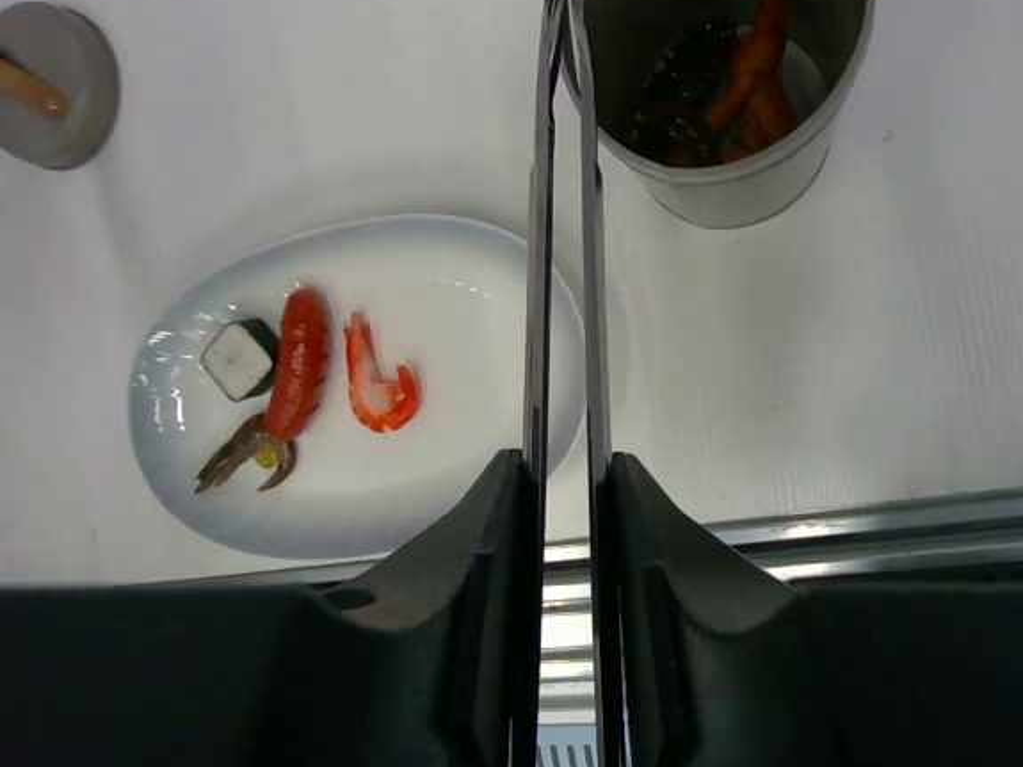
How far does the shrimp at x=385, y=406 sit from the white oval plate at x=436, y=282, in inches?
~3.2 in
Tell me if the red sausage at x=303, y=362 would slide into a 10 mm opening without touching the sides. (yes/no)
No
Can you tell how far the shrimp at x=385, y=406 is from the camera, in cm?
~42.4 cm
